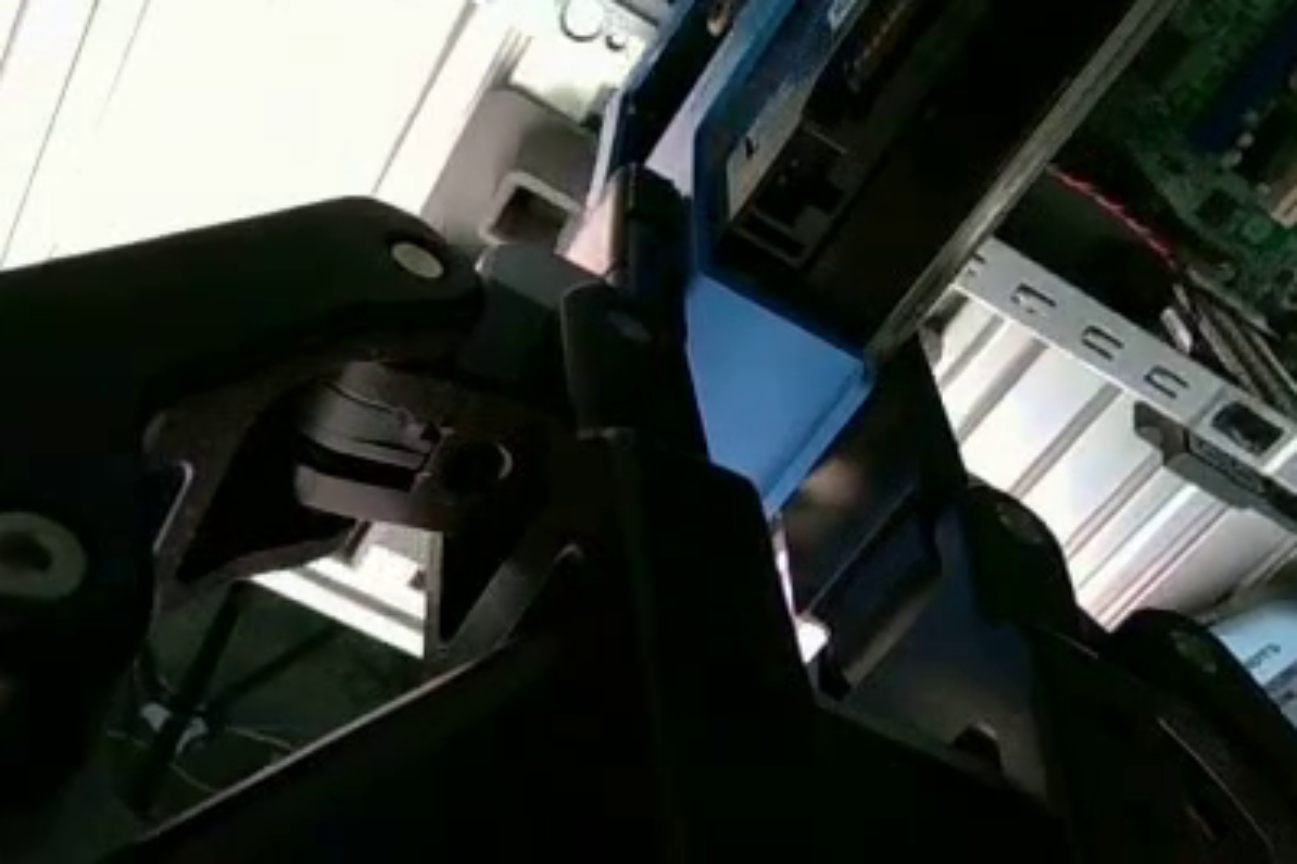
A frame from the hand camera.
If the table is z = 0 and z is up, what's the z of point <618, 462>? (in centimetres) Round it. 39
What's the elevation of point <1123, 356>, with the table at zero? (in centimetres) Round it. 17
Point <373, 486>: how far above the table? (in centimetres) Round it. 38
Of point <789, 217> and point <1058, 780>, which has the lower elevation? point <789, 217>
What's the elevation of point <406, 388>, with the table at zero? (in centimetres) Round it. 38
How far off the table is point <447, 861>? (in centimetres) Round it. 42
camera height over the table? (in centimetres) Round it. 46
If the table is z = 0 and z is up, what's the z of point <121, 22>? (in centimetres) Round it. 0
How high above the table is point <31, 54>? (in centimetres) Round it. 0
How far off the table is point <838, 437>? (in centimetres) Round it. 34
